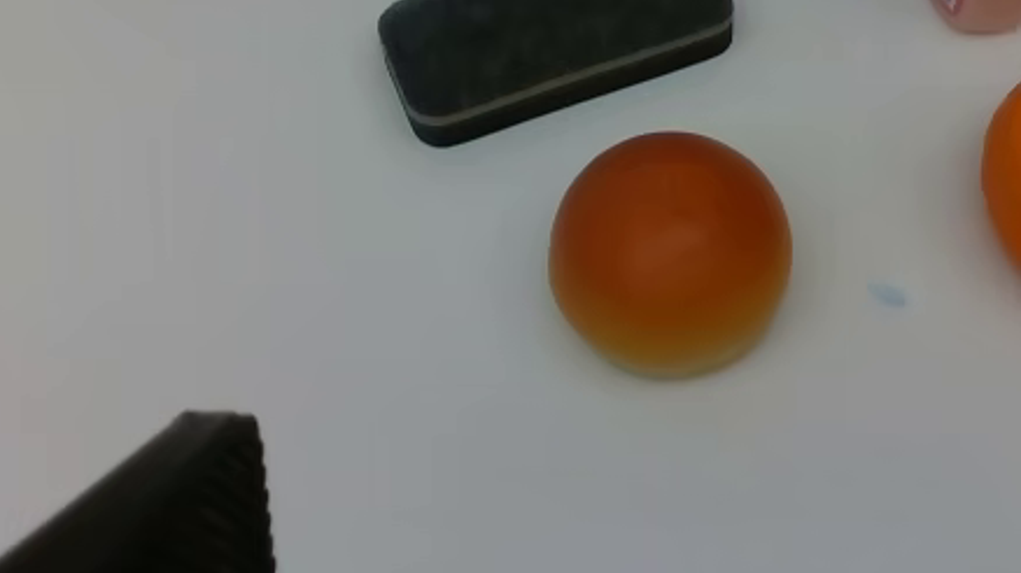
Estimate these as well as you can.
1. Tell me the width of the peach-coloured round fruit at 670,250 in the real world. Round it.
Just about 6 cm.
